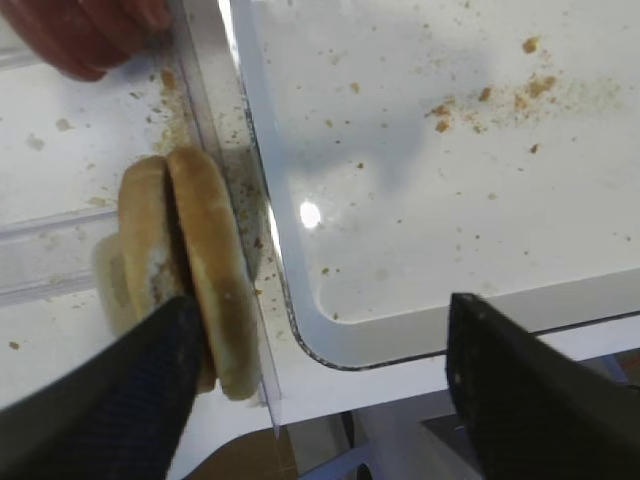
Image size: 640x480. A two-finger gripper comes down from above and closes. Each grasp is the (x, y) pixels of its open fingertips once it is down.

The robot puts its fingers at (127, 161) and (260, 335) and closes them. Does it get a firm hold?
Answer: No

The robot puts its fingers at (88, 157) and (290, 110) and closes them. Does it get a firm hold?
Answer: No

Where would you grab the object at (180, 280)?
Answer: [[116, 292], [289, 253]]

